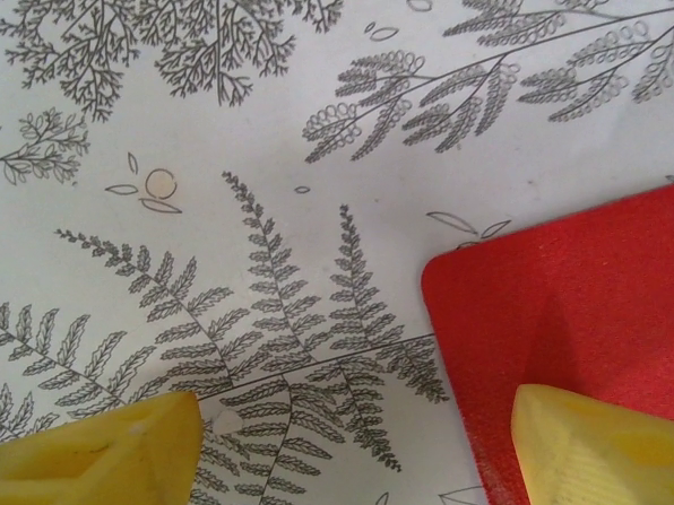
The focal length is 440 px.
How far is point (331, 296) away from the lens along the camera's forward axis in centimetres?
10.1

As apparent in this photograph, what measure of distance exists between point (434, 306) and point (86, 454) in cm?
7.1

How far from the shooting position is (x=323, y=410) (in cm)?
10.2

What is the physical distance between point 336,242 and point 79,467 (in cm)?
6.3

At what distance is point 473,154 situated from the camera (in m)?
0.097

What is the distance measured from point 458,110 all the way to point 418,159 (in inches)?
0.55

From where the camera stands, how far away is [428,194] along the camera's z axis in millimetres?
98

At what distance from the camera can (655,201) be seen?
0.302 feet

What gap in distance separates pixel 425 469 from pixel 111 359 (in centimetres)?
7.8

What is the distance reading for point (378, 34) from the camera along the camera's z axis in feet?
0.322

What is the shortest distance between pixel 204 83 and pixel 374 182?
0.046 m

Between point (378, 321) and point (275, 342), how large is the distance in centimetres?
2.4

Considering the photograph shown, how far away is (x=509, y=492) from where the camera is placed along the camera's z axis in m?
0.098

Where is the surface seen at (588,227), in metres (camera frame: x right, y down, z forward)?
(0.055, -0.005, 0.094)

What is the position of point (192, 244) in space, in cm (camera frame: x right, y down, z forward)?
(-3.4, -0.2, 10.4)

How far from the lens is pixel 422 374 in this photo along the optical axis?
99mm

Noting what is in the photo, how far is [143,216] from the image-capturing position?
0.343 ft

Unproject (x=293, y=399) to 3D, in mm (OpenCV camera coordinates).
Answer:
(-10, 34, 102)
